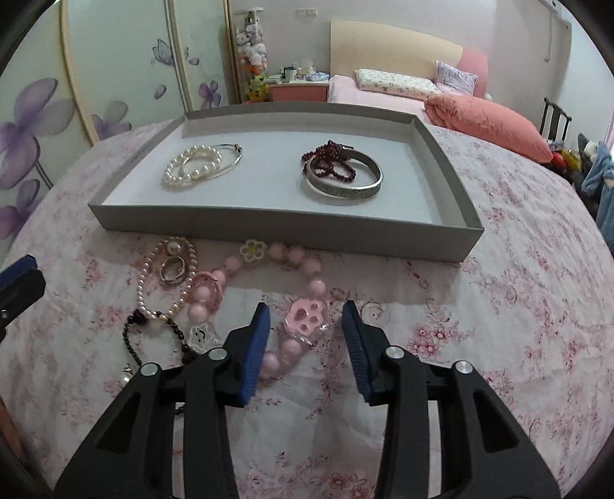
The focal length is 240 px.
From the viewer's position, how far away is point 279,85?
1.550 meters

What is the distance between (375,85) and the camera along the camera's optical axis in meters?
1.337

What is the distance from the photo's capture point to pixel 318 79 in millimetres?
1546

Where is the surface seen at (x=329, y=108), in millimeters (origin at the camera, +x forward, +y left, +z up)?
(261, -28, 177)

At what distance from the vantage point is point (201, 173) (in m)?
0.205

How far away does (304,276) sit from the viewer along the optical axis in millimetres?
144

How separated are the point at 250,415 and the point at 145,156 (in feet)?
0.947

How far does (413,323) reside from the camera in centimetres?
12.2

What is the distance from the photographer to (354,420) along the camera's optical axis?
9.1 centimetres

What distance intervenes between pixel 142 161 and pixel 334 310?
26.9 centimetres

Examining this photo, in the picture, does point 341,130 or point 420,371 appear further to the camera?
point 341,130

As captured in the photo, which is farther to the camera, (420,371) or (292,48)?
(292,48)

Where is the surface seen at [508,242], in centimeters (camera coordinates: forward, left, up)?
(15.7, -18.3, 0.6)

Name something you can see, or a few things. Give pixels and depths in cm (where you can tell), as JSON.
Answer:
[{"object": "wide silver bangle", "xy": [342, 173]}, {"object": "grey tray", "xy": [284, 227], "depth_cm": 14.0}, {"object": "black bead strand", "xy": [132, 338]}, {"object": "ring", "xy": [173, 269]}, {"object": "pink bead necklace", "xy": [303, 261]}, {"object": "thin silver bangle", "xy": [192, 169]}]

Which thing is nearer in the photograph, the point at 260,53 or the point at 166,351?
the point at 166,351

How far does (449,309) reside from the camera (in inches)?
4.92

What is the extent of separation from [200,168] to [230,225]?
0.103 metres

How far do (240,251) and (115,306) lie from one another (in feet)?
0.351
